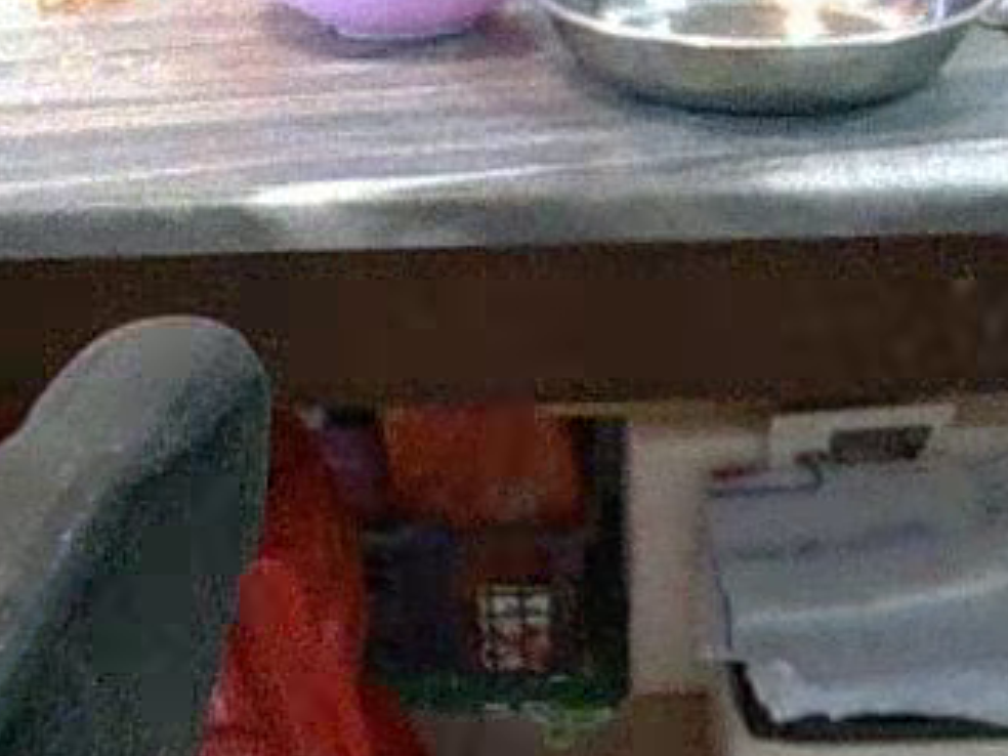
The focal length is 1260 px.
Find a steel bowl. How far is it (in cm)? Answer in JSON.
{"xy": [696, 13], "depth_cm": 44.7}
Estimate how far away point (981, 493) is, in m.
0.907
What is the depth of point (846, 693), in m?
0.787
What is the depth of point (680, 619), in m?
1.020
